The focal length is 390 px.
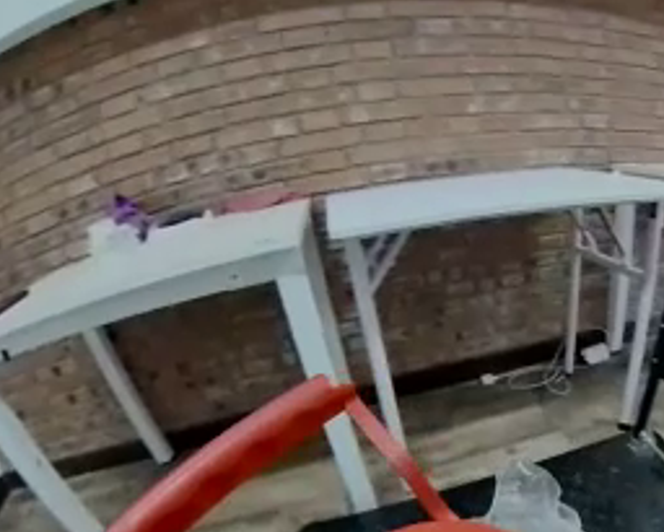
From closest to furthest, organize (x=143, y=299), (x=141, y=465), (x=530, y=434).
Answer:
(x=143, y=299), (x=530, y=434), (x=141, y=465)

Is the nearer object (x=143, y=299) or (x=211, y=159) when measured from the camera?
(x=143, y=299)

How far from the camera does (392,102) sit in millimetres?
1134

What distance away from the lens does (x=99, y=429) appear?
54.13 inches

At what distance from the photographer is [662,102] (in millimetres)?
1103

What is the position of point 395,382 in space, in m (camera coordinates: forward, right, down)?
(1.342, 0.217, 0.412)

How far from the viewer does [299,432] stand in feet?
0.39

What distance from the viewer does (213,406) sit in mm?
1358

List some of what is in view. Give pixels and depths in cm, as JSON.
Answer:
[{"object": "raised red carry handle", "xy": [234, 465], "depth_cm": 11.3}]

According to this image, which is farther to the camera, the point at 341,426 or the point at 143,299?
the point at 341,426

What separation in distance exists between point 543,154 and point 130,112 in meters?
1.23

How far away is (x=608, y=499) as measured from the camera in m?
0.55

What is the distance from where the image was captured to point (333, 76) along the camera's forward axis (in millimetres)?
1118

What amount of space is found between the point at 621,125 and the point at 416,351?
3.563 feet

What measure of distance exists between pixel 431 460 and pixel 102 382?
3.820 feet

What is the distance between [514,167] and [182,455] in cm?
153.7

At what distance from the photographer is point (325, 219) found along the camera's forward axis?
121.1 cm

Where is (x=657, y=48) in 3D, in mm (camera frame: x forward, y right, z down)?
(1056, 1057, -864)
